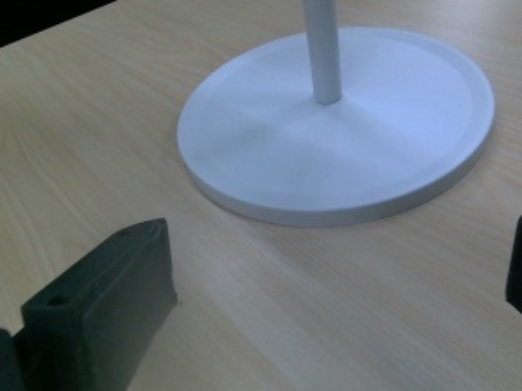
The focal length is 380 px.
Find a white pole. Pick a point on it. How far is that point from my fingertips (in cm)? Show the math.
Where the fingertips would meet: pixel (336, 232), depth ≈ 11.2 cm
White pole: pixel (323, 72), depth ≈ 23.9 cm
Forward = object depth - fingertip depth = 23.9 - 11.2 = 12.7 cm
Right of the fingertips ≈ 0.2 cm
Down from the fingertips ≈ -9.3 cm
Total distance = sqrt(forward^2 + right^2 + down^2) = sqrt(12.7^2 + 0.2^2 + (-9.3)^2) = 15.7 cm
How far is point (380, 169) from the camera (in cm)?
20.3
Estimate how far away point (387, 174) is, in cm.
20.0
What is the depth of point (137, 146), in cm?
26.9
